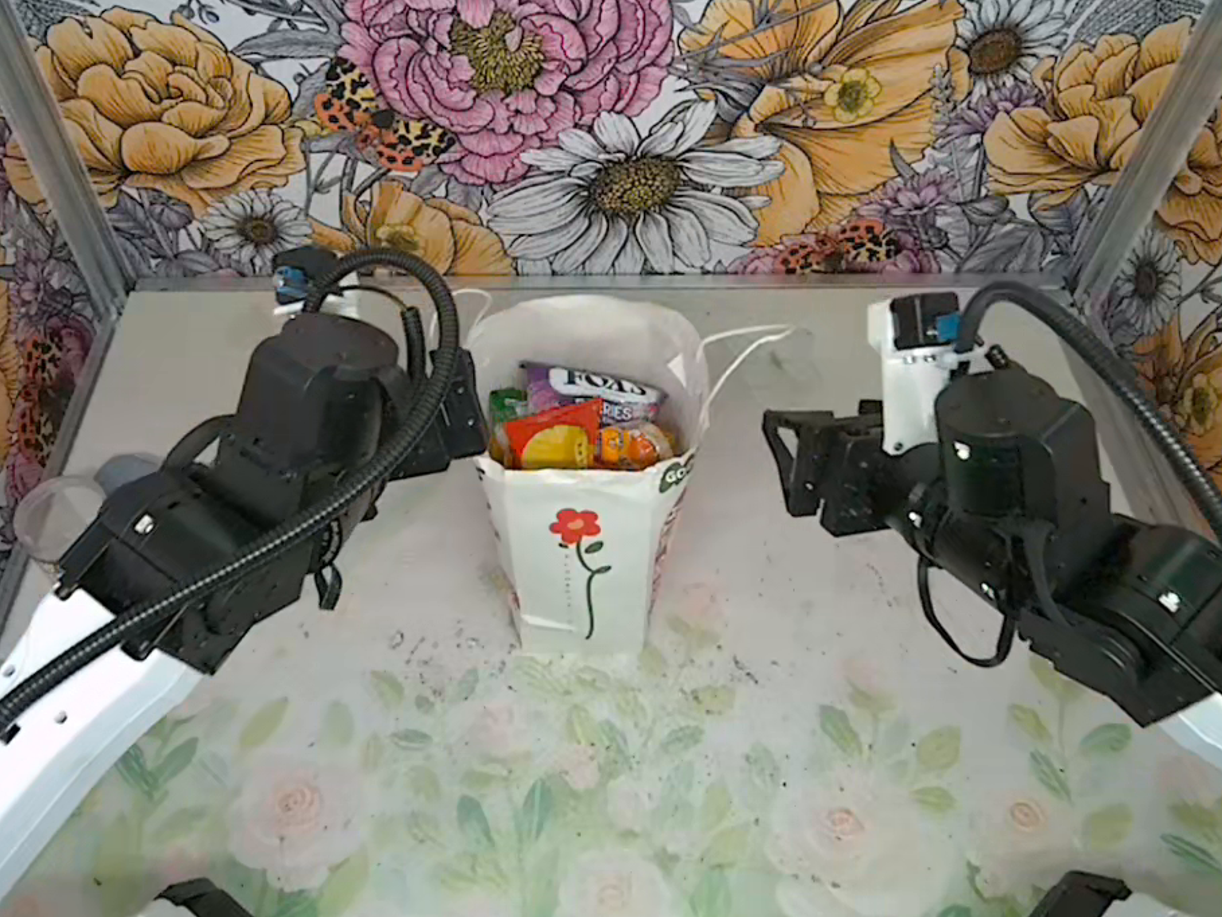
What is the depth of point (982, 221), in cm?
122.2
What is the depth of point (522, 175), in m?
1.15
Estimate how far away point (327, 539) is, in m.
0.51
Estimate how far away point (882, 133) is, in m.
1.11
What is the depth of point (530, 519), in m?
0.78
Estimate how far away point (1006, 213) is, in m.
1.21
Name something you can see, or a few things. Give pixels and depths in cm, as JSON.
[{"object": "orange mango snack bag", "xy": [619, 447], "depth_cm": 82.6}]
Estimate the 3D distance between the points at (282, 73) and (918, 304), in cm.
72.7
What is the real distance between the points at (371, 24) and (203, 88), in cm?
19.6
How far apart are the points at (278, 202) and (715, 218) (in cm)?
50.9
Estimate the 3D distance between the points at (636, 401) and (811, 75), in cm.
42.8
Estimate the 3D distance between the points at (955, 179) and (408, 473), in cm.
83.2
